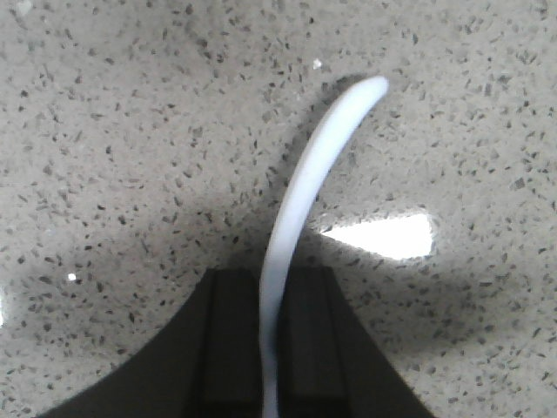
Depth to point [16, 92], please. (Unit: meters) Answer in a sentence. The z-distance from the camera to point [16, 92] is 0.127 meters.
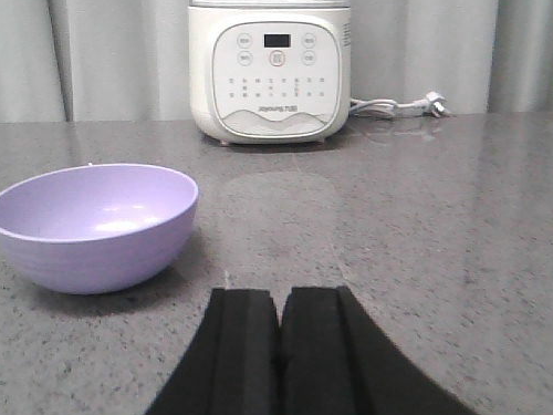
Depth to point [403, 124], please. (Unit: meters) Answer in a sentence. The z-distance from the camera to point [403, 124] is 0.785 meters.
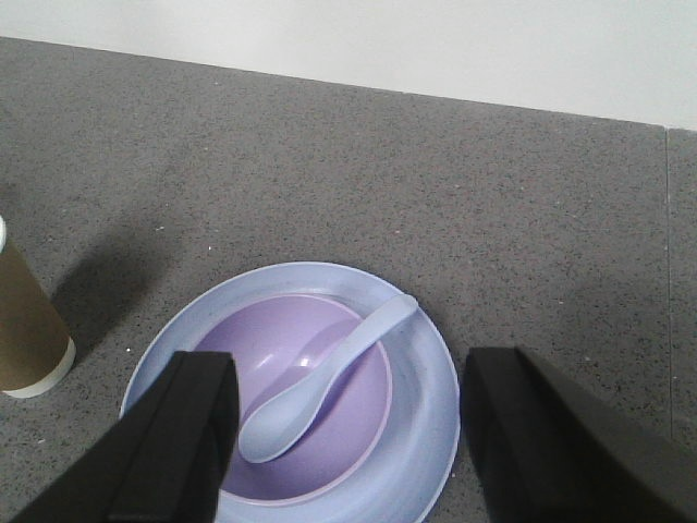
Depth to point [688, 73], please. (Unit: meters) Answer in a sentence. The z-distance from the camera to point [688, 73] is 0.515 meters.
